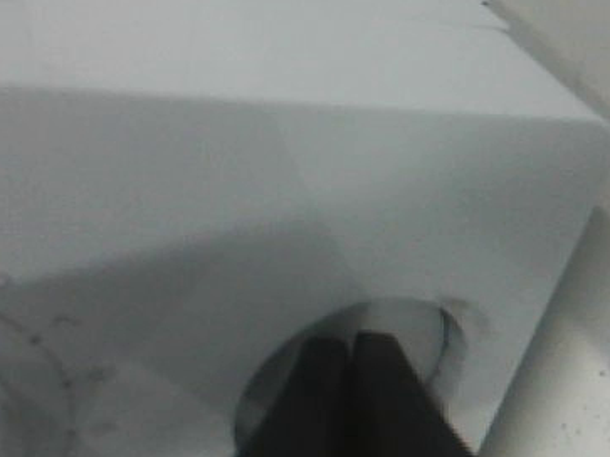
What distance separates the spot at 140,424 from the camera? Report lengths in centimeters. 10.6 cm
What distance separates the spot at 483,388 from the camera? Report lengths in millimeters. 134 mm
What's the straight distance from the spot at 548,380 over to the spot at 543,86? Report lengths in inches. 2.5 in
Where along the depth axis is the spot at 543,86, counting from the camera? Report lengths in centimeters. 11.4 cm
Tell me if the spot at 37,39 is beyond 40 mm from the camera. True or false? true
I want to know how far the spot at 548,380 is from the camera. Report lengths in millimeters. 155 mm
